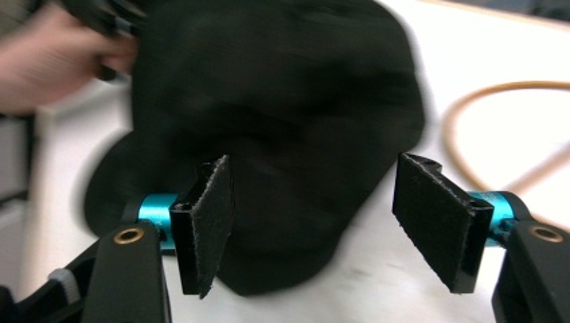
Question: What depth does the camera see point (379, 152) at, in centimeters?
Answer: 12.9 cm

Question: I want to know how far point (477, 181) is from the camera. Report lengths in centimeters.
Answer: 17.8 cm

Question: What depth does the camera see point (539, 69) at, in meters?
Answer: 0.248 m

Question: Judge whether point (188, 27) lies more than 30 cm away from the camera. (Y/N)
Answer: N

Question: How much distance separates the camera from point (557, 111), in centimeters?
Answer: 21.1 cm

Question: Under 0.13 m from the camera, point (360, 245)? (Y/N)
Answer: N

